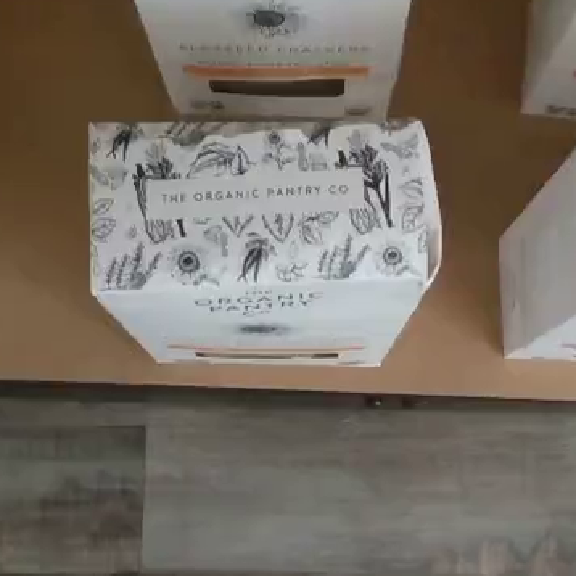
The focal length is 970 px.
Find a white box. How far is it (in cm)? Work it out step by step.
Position in the image: (255, 243)
Edge pixels: (92, 245), (440, 242)
Size in the image = sqrt((440 - 92)^2 + (245 - 242)^2) = 348 px
Physical size ≈ 12.2 cm
Depth = focal length * physical size / size in the image = 970 * 12.2 / 348 = 34.0 cm
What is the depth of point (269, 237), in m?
0.34
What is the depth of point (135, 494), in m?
0.58
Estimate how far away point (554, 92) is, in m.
0.50
